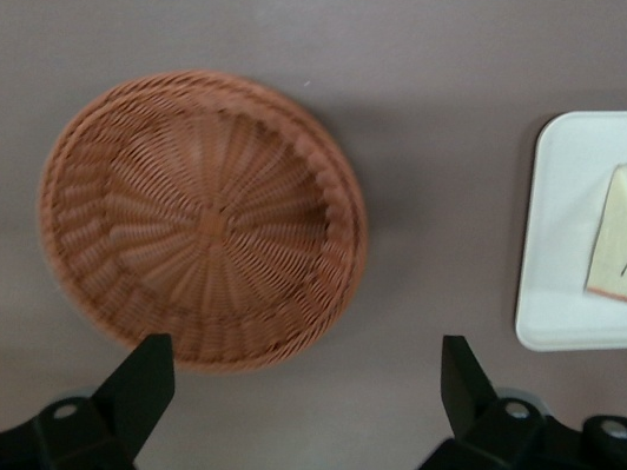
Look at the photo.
breadth of the reddish-brown wicker basket - 29 cm
